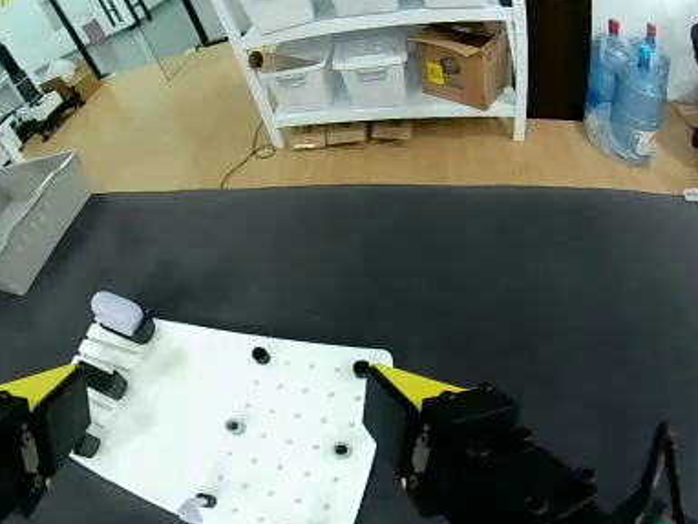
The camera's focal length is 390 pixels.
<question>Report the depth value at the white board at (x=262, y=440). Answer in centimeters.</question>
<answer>25.1 centimeters.</answer>
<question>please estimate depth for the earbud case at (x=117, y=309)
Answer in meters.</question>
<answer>0.282 meters.</answer>
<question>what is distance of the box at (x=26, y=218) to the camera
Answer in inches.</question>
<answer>14.9 inches.</answer>
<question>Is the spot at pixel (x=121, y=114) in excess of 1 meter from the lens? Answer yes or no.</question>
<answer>Yes.</answer>
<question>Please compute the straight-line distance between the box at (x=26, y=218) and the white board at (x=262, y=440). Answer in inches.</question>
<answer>16.8 inches.</answer>
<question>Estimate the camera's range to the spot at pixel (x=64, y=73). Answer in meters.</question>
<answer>2.889 meters.</answer>
